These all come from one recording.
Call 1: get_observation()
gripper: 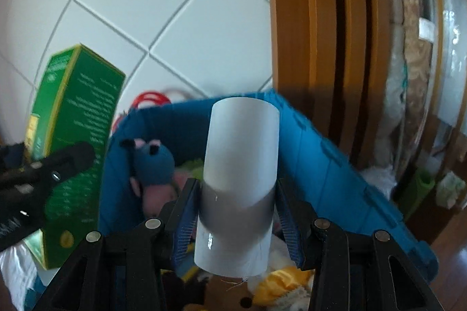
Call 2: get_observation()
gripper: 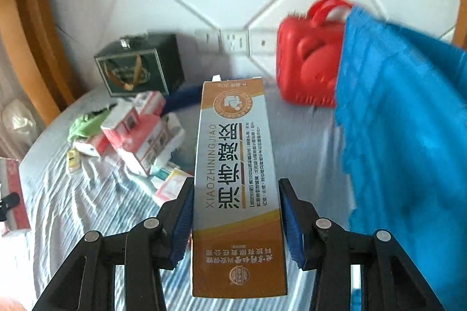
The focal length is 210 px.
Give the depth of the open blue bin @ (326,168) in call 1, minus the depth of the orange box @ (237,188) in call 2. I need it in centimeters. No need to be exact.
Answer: 20 centimetres
